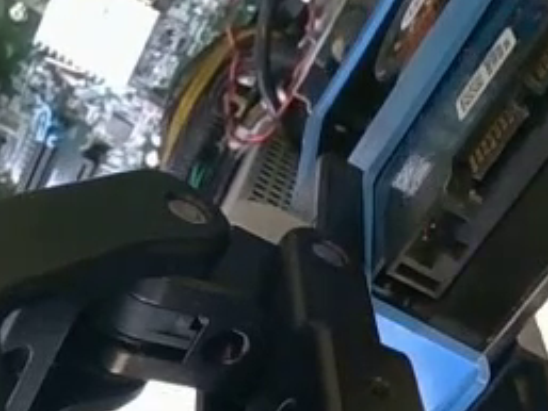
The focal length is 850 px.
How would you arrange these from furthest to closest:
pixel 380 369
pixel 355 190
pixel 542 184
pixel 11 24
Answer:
1. pixel 11 24
2. pixel 355 190
3. pixel 542 184
4. pixel 380 369

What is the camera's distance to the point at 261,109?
1.083 feet

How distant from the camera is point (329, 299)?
0.337ft

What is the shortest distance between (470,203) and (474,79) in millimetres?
21

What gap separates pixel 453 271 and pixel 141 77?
311 mm

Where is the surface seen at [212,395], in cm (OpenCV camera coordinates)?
(-0.8, 2.4, 10.8)

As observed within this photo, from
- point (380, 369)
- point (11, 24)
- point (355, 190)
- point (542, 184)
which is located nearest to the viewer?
point (380, 369)

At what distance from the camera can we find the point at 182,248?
10.2cm

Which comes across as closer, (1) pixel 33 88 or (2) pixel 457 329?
(2) pixel 457 329

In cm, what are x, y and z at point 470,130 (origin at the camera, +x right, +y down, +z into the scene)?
(2.9, -1.1, 12.2)

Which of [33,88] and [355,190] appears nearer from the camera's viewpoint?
[355,190]

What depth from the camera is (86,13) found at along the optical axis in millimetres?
401

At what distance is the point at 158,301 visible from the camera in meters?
0.10

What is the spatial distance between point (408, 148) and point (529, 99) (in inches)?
1.23

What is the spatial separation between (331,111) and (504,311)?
2.96 inches

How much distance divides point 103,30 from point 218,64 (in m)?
0.08

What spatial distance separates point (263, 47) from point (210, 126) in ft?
0.14

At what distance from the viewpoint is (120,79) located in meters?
0.41

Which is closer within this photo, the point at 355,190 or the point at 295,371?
the point at 295,371

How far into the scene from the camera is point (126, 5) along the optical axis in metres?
0.40

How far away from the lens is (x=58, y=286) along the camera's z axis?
0.09 meters

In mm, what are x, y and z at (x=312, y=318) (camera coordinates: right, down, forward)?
(5, 13, 97)

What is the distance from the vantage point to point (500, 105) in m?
0.12
